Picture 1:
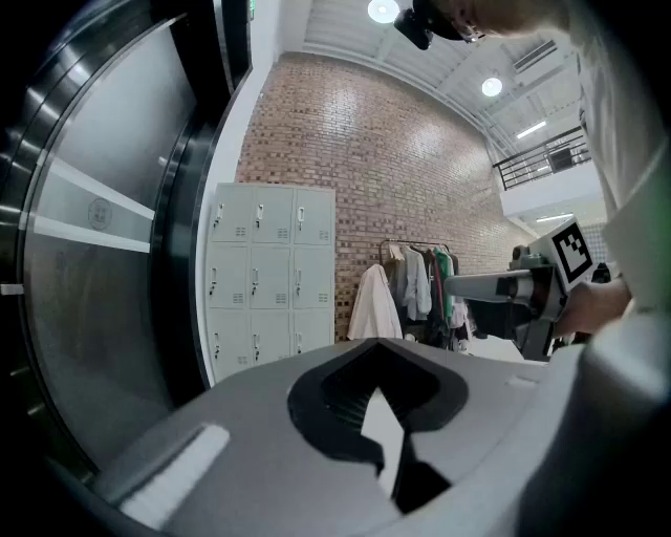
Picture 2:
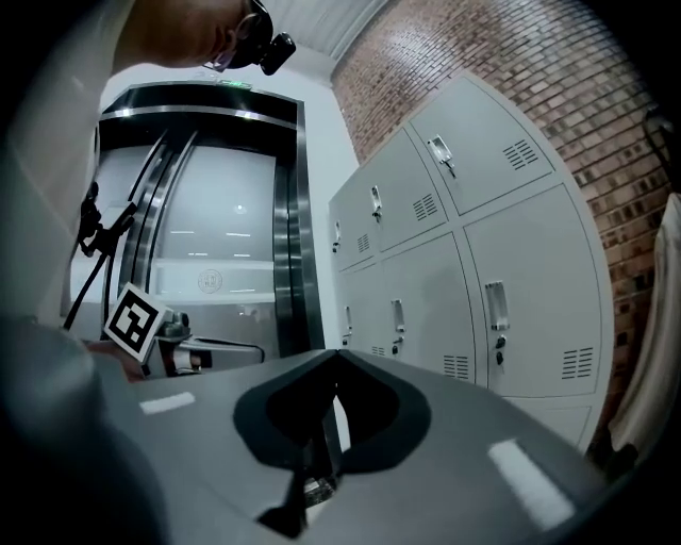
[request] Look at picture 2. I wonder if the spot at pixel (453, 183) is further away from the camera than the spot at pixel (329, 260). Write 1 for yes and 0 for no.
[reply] 0
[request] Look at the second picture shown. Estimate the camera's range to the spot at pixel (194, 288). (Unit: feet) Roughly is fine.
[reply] I'd say 2 ft.
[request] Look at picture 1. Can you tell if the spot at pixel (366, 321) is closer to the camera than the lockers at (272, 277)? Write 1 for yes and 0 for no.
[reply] 0
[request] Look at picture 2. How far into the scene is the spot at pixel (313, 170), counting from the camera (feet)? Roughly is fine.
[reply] The spot at pixel (313, 170) sits about 3 ft away.
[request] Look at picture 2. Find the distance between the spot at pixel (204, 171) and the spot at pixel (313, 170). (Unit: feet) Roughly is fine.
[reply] 2 ft or so.
